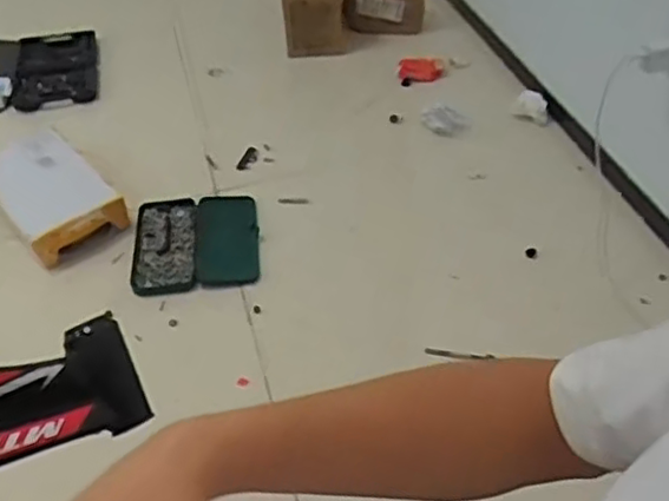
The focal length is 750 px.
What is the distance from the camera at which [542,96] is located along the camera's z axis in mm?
1707

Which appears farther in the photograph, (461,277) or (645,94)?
(461,277)

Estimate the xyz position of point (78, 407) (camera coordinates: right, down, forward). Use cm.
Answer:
(-26.3, 16.1, 77.1)

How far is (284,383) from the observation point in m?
1.323

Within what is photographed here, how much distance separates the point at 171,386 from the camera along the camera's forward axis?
4.076 ft

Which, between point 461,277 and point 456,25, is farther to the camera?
point 456,25

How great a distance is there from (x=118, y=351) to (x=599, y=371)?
1.747ft

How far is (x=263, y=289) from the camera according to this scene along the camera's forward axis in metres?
1.409

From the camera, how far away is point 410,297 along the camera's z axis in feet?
4.738

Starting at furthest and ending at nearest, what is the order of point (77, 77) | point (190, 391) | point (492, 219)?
1. point (77, 77)
2. point (492, 219)
3. point (190, 391)

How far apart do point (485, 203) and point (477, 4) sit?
1.941 ft

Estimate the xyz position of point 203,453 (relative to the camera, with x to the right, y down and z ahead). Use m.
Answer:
(-0.059, 0.091, 0.338)

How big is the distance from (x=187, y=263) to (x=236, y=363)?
25.0 centimetres

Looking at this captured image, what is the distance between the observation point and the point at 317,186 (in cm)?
158.7

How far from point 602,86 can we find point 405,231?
47.4 centimetres

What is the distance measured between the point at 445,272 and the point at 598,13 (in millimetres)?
529

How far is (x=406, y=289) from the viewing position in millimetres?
1457

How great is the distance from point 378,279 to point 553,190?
1.413 ft

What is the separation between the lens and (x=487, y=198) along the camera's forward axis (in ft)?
5.204

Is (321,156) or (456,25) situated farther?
(456,25)

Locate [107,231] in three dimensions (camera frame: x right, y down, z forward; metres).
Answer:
(-0.450, -0.037, 1.483)

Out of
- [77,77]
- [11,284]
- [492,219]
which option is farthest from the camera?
[77,77]

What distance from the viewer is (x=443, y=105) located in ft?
5.739
